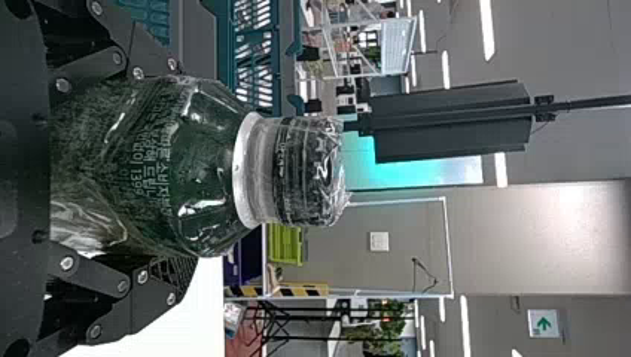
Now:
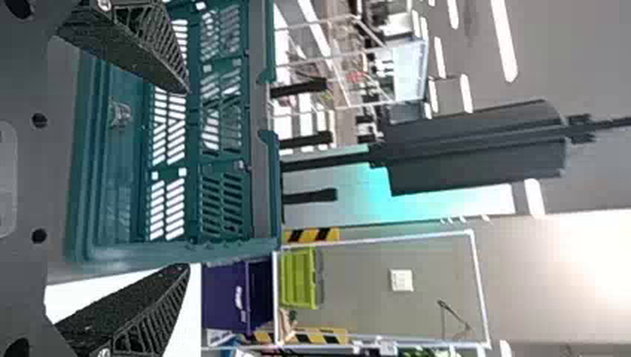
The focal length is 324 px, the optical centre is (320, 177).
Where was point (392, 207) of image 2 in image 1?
[375, 174]
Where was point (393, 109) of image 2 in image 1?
[373, 81]
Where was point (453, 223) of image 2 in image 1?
[427, 191]
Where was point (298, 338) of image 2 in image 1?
[282, 292]
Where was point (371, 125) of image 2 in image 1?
[351, 97]
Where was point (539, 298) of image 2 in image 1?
[498, 257]
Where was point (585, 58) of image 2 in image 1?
[557, 42]
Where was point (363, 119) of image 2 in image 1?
[344, 90]
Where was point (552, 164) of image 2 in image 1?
[519, 139]
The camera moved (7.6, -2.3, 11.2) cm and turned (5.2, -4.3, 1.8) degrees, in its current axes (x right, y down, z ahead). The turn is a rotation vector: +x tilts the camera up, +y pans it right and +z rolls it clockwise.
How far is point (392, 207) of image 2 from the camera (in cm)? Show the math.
Match in image 1: (375, 174)
Lens distortion: small
With the camera's turn undone = (375, 174) rotated by (-5.2, 4.3, -1.8) degrees = (401, 202)
Shift in x = 401 - 392 = 9 px, too small to triangulate
Estimated depth ≈ 212.2 cm
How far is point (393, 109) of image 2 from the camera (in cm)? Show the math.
Match in image 1: (373, 81)
Lens distortion: small
With the camera's turn undone = (373, 81) rotated by (-5.2, 4.3, -1.8) degrees = (394, 109)
Shift in x = 394 - 393 = 1 px, too small to triangulate
Estimated depth ≈ 804.7 cm
